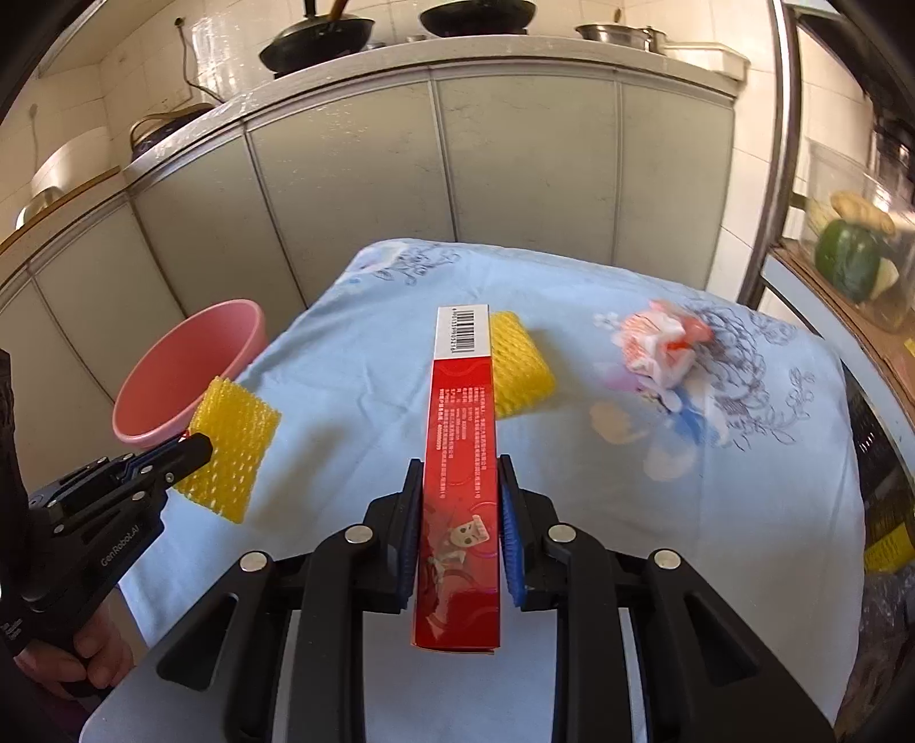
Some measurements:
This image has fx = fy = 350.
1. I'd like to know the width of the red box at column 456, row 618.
23 millimeters
